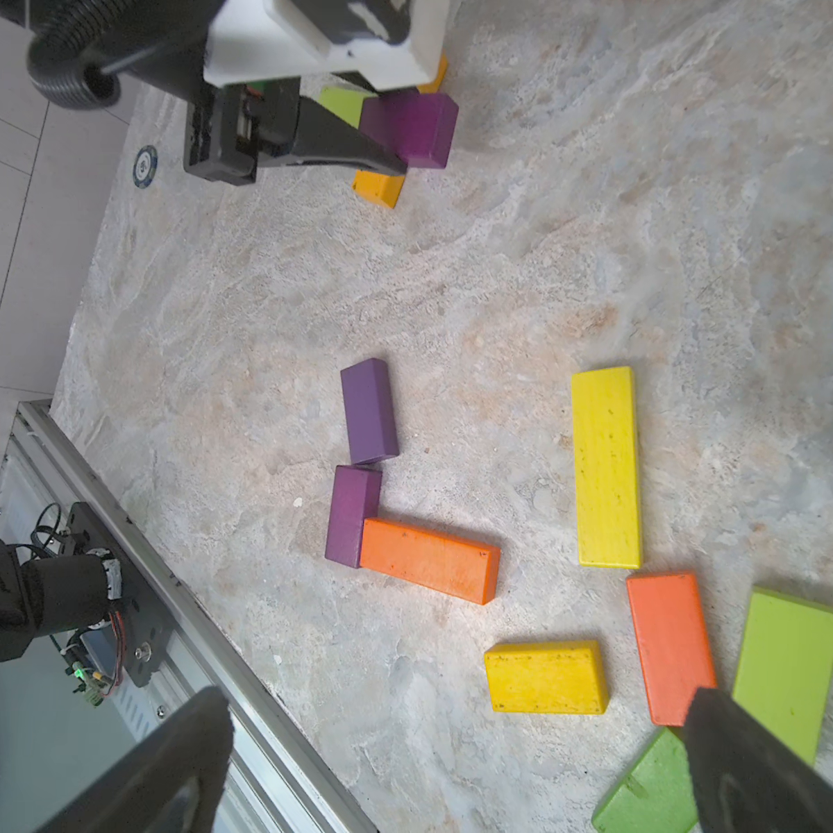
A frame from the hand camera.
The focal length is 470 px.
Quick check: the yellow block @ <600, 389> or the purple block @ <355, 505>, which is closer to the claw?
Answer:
the yellow block
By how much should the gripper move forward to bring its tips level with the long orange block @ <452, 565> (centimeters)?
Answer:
14.8 cm
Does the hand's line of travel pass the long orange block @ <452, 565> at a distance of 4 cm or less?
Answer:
no
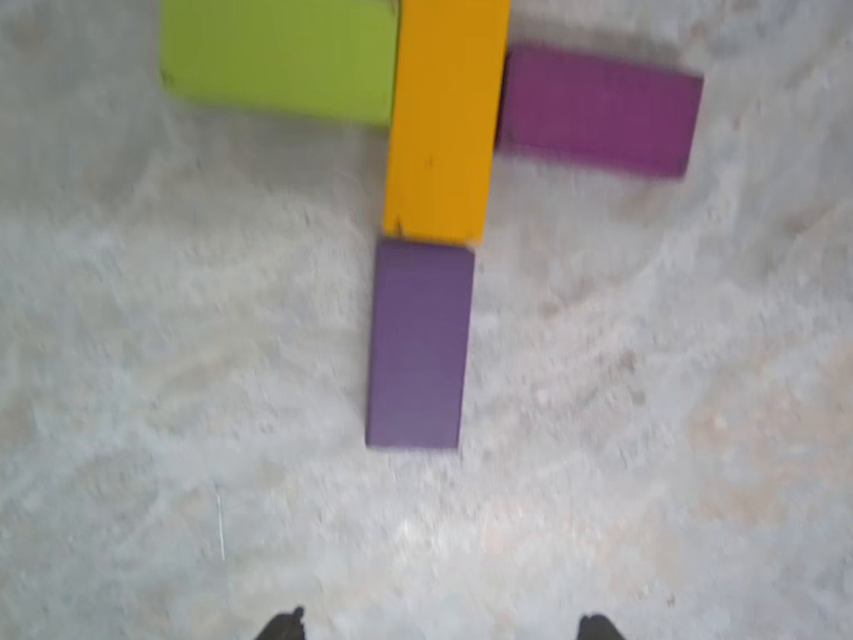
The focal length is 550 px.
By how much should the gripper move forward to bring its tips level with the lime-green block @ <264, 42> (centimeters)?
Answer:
9.6 cm
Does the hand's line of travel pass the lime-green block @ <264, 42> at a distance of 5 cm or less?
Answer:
no
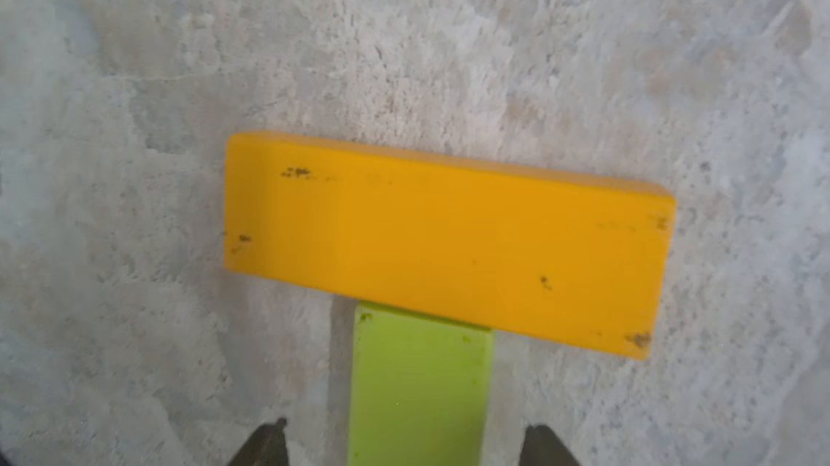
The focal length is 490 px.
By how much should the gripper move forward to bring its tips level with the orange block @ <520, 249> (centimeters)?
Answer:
1.4 cm
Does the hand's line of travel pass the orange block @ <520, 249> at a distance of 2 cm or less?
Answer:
no
